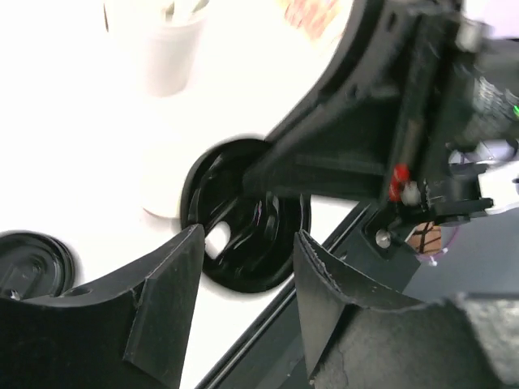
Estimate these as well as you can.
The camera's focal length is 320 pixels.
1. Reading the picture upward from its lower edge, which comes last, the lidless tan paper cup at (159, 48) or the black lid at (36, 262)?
the lidless tan paper cup
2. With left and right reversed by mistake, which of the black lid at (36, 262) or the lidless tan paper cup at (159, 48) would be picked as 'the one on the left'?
the lidless tan paper cup
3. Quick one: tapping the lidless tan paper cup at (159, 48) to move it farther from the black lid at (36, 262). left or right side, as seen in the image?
left
